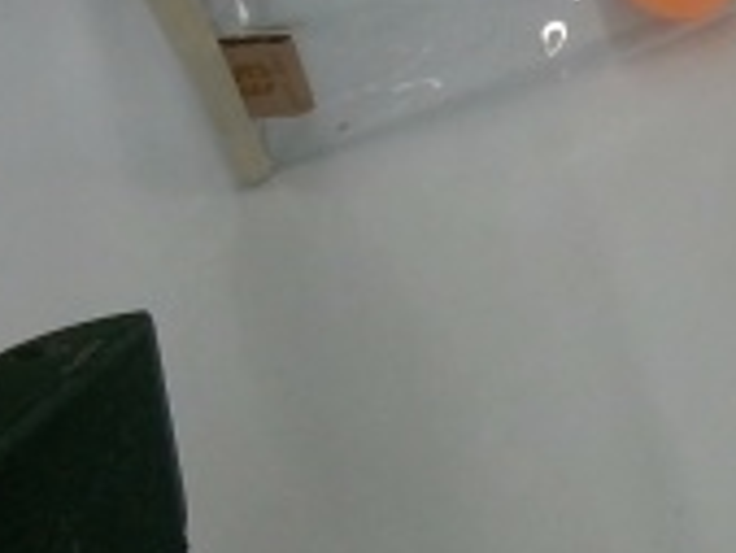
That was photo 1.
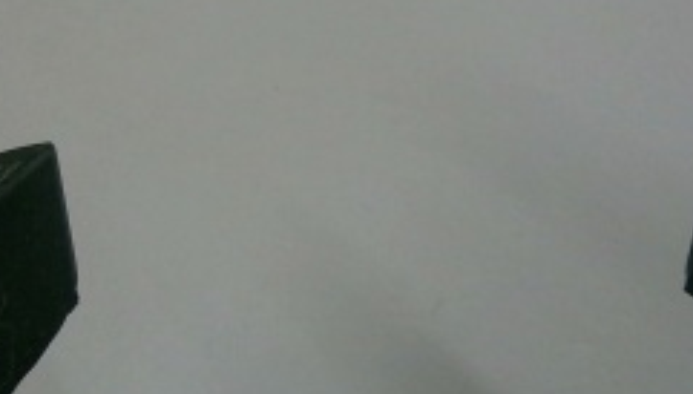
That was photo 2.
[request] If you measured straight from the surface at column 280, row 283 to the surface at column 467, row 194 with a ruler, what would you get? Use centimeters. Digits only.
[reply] 6.1
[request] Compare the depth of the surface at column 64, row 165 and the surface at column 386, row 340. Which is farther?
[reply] surface at column 64, row 165
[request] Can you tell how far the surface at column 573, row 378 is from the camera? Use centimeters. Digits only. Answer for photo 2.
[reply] 15.0
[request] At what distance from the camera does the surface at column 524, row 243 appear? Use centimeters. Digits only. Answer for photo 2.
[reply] 17.4
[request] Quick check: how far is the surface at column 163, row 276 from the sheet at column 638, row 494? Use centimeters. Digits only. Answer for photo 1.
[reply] 15.2
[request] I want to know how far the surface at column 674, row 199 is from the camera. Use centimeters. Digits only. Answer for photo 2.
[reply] 17.7
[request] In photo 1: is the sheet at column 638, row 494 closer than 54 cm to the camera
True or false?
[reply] True
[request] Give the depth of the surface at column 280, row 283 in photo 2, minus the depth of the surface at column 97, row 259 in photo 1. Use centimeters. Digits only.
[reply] -13.1
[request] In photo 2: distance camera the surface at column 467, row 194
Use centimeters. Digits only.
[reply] 18.6
